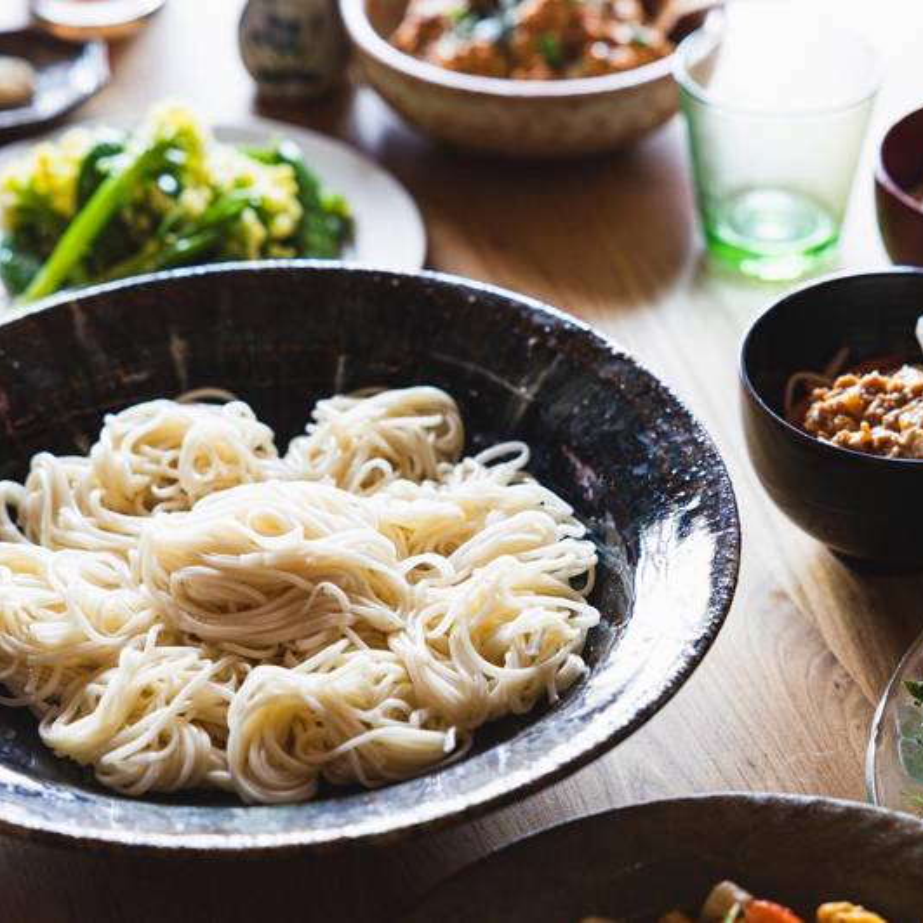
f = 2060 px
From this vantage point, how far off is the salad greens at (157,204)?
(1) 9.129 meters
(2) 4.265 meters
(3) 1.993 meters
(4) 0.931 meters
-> 4
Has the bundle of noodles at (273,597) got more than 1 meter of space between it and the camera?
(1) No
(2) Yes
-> 1
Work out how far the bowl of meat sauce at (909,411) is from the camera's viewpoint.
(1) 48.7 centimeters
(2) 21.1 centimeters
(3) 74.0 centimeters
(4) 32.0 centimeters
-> 3
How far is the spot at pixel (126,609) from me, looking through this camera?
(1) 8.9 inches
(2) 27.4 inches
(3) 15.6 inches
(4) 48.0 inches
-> 2
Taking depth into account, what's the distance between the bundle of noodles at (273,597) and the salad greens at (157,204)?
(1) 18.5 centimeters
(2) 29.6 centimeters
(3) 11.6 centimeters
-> 2
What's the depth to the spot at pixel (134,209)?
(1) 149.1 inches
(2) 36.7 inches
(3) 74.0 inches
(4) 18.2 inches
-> 2
